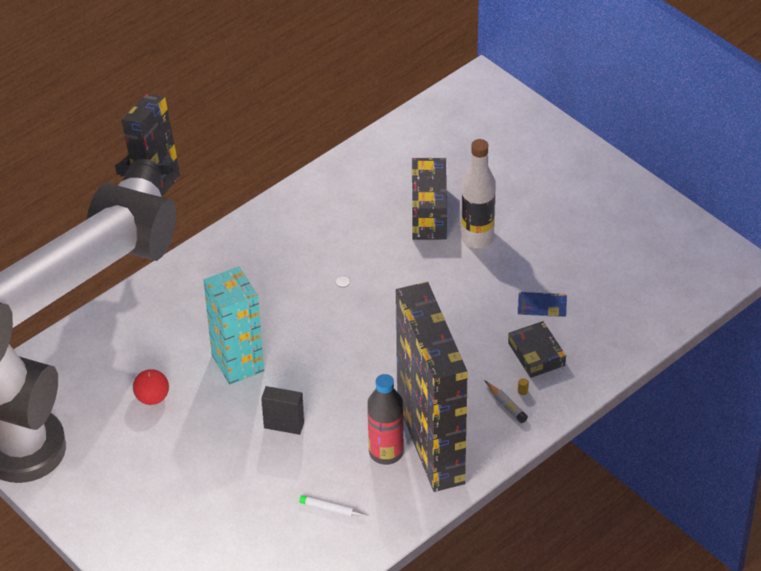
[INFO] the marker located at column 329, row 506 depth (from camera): 3.59 m.
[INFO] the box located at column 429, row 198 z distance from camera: 3.97 m.
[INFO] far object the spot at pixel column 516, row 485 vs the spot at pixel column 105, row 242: The spot at pixel column 516, row 485.
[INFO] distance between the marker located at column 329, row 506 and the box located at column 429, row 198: 0.66 m.
